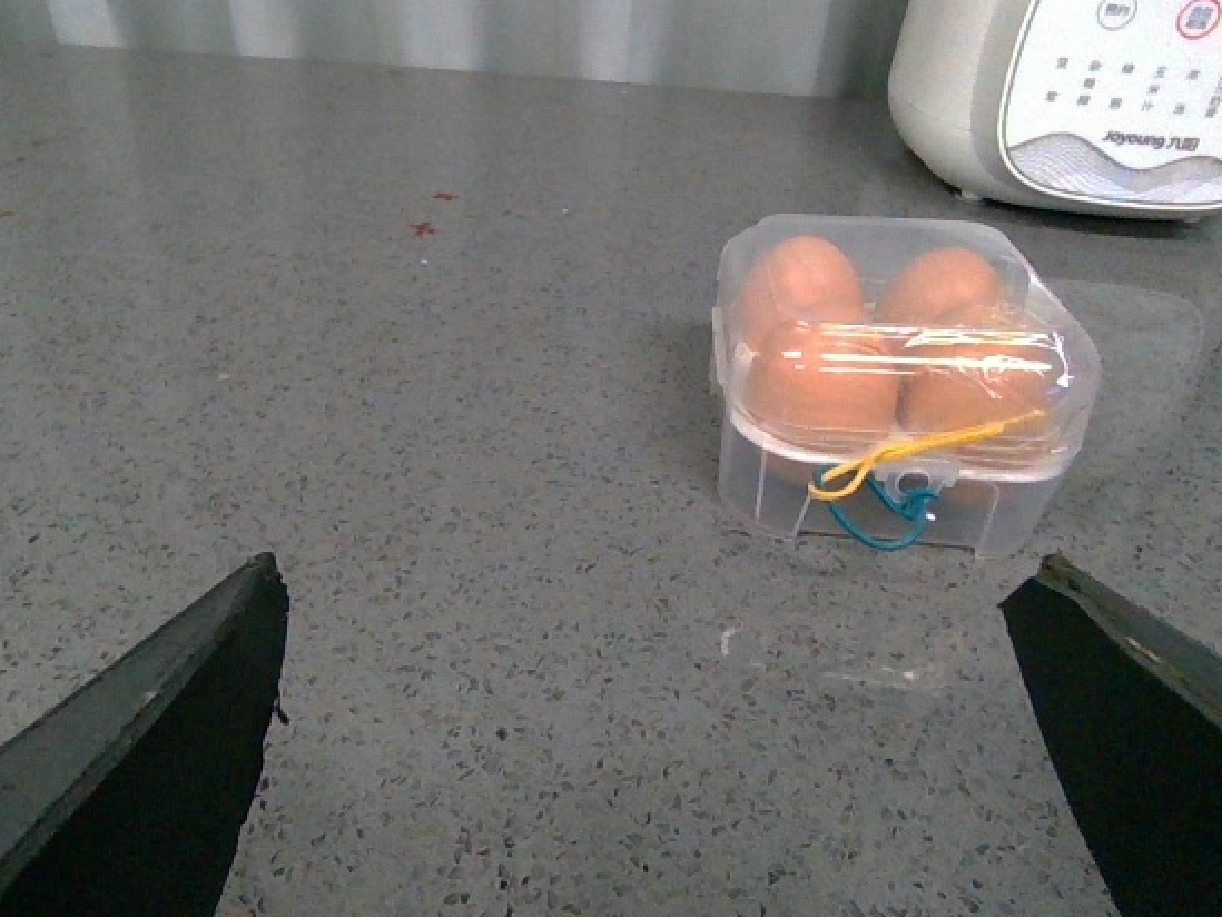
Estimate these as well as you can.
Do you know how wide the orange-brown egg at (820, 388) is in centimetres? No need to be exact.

4 centimetres

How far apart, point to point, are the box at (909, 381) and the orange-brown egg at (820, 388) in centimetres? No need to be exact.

2 centimetres

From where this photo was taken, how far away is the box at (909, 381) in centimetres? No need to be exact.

23 centimetres

